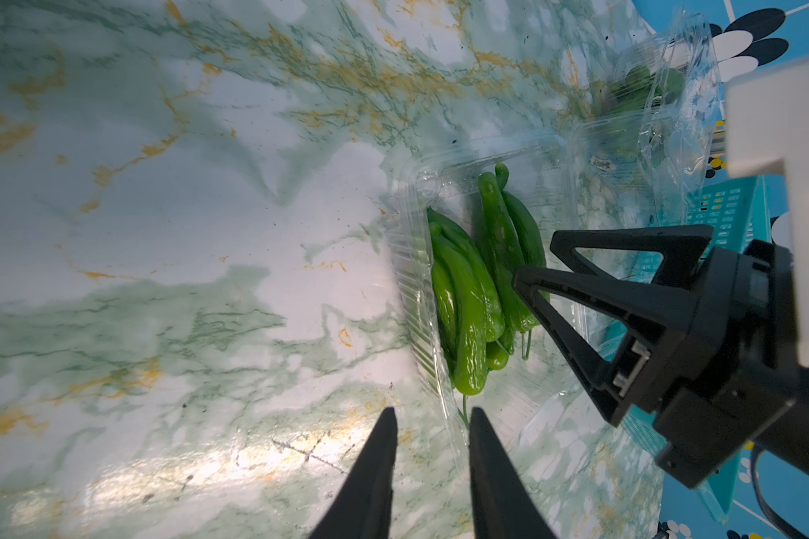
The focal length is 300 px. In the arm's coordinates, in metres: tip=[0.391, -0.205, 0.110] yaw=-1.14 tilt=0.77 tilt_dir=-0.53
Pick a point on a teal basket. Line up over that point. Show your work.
Teal basket: pixel (732, 204)
Where the gripper would land: (322, 342)
Error right in the image ≈ 0.438 m
Error up in the image ≈ 0.086 m
Image right, in the arm's axes = (cos(yaw), sin(yaw)) = (cos(-1.14), sin(-1.14)) = (0.418, -0.909)
Image up, in the arm's axes = (-sin(yaw), cos(yaw)) = (0.909, 0.418)
Move = error right × image right + error up × image up = 0.438 × (0.418, -0.909) + 0.086 × (0.909, 0.418) = (0.261, -0.362) m
Goal = tip + move = (0.391, -0.205) + (0.261, -0.362) = (0.652, -0.567) m
Distance to move = √(0.261² + (-0.362)²) = 0.446 m
Lined up before the move (within 0.02 m)? 0.446 ≥ 0.02, so no
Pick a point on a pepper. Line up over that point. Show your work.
Pepper: pixel (471, 364)
Where the gripper would land: (322, 342)
Error right in the image ≈ 0.074 m
Error up in the image ≈ -0.016 m
Image right, in the arm's axes = (cos(yaw), sin(yaw)) = (cos(-1.14), sin(-1.14)) = (0.418, -0.909)
Image up, in the arm's axes = (-sin(yaw), cos(yaw)) = (0.909, 0.418)
Move = error right × image right + error up × image up = 0.074 × (0.418, -0.909) + (-0.016) × (0.909, 0.418) = (0.016, -0.074) m
Goal = tip + move = (0.391, -0.205) + (0.016, -0.074) = (0.407, -0.279) m
Distance to move = √(0.016² + (-0.074)²) = 0.076 m
Lined up before the move (within 0.02 m)? 0.076 ≥ 0.02, so no
